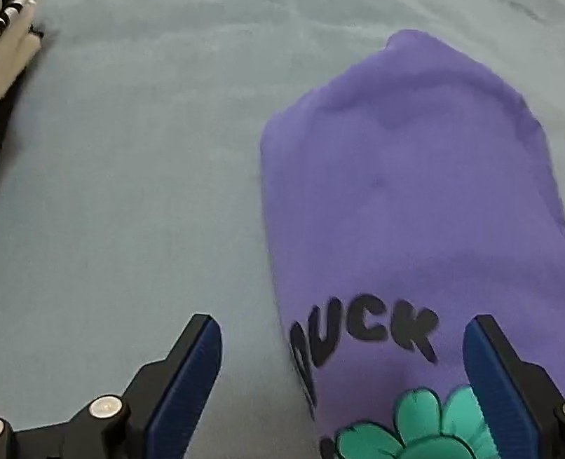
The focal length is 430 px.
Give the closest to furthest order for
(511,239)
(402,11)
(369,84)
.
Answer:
1. (511,239)
2. (369,84)
3. (402,11)

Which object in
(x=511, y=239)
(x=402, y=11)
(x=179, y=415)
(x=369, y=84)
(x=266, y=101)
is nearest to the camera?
(x=179, y=415)

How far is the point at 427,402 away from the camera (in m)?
0.19

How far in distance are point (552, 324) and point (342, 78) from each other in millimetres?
206

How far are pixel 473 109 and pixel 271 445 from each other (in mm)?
265

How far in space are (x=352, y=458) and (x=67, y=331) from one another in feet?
0.71

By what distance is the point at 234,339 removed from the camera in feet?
0.94

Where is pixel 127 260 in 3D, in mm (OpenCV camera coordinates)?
(-118, 24, 313)

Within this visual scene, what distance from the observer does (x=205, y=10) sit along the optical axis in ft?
1.49

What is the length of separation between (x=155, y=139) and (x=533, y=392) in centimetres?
35.4

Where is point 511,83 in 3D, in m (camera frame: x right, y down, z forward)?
(0.255, -0.166, 0.419)

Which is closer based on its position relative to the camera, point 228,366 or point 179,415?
point 179,415

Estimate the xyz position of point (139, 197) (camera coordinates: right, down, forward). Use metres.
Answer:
(-0.117, -0.025, 0.338)

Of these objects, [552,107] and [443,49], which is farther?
[552,107]

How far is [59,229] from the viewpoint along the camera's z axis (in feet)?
1.07

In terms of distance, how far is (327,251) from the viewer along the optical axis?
9.61 inches

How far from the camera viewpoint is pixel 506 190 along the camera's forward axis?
24.6 cm

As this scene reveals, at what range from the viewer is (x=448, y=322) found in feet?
0.66

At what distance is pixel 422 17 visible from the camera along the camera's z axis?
462 mm

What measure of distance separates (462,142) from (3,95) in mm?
465

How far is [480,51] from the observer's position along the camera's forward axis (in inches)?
17.28

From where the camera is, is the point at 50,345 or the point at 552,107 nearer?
the point at 50,345

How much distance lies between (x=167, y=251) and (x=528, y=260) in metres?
0.25
